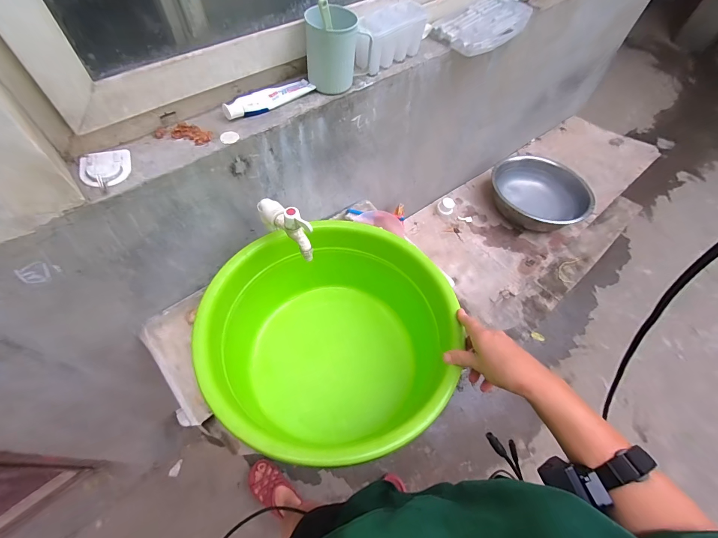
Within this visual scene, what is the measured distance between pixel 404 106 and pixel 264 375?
64.6 cm

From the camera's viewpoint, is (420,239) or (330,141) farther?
(420,239)

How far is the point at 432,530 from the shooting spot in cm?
30.3

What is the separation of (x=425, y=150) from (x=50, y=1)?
0.786 m

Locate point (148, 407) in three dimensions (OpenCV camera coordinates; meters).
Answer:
(-0.548, 0.362, 0.871)

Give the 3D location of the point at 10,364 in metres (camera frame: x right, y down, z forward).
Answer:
(-0.538, 0.148, 0.516)

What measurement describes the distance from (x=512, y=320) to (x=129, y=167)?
44.73 inches

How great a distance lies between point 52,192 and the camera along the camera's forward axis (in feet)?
1.326

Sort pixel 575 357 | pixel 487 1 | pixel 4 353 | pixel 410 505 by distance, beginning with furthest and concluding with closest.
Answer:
pixel 575 357
pixel 487 1
pixel 4 353
pixel 410 505

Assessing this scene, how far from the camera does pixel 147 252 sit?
54.7 centimetres

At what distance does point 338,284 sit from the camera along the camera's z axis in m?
0.738

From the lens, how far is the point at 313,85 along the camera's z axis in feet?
1.945

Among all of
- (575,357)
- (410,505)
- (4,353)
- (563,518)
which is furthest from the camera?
(575,357)

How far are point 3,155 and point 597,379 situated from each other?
198.0cm

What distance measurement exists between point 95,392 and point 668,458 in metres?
1.987

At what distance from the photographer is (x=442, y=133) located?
3.134ft

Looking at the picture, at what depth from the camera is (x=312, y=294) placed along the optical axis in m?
0.725

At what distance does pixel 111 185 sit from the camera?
45.9cm

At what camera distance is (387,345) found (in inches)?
27.43

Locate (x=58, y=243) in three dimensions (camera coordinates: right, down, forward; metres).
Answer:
(-0.404, -0.034, 0.450)

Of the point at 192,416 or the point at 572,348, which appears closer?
the point at 192,416

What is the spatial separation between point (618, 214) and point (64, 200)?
71.44 inches

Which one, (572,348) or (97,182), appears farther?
(572,348)
